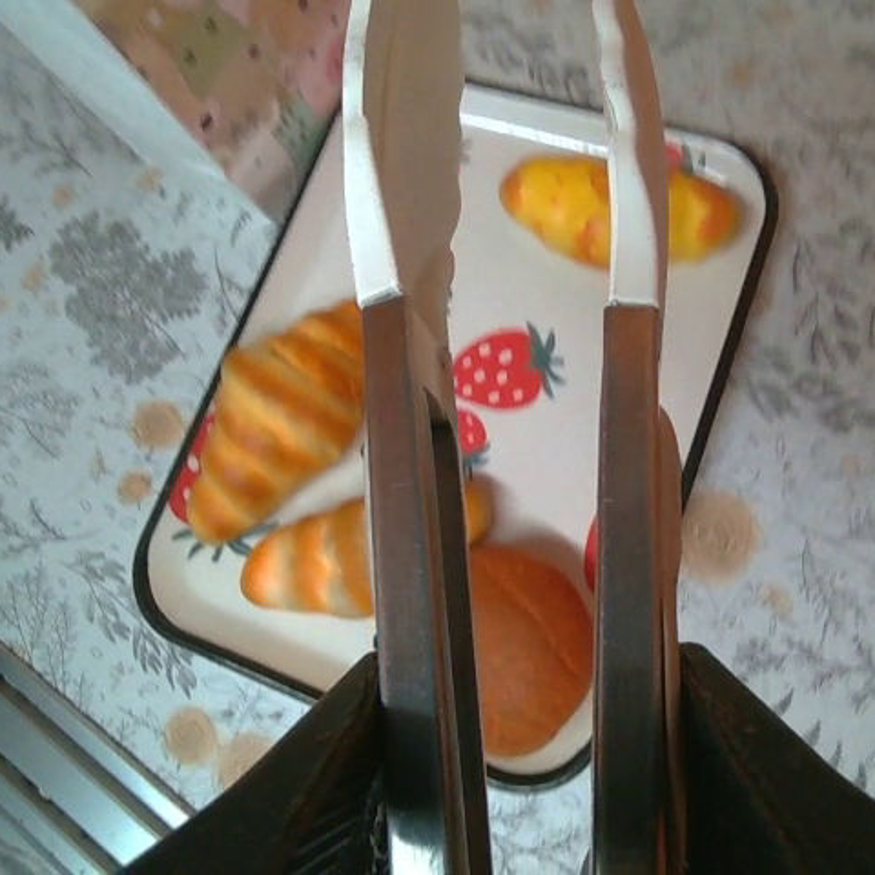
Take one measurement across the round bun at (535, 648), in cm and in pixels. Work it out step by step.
Actual span ≈ 8.5 cm
Edge pixels: (527, 551), (543, 744)
Span in the image = √((543 - 527)² + (744 - 551)²) = 194 px
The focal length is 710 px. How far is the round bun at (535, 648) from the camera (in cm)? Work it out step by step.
Depth = focal length · actual span / span in the image = 710 · 8.5 / 194 = 31.1 cm
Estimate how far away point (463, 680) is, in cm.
8.5
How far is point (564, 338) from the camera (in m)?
0.387
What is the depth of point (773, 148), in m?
0.398
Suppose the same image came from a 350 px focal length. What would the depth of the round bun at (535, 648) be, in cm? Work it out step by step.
Depth = focal length · actual span / span in the image = 350 · 8.5 / 194 = 15.3 cm
